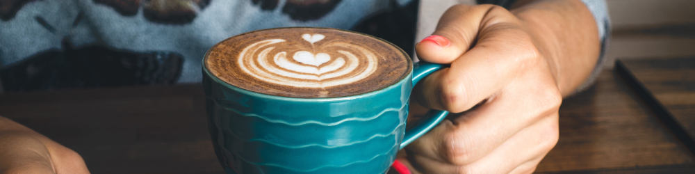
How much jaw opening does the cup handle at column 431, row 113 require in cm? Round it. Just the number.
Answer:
2
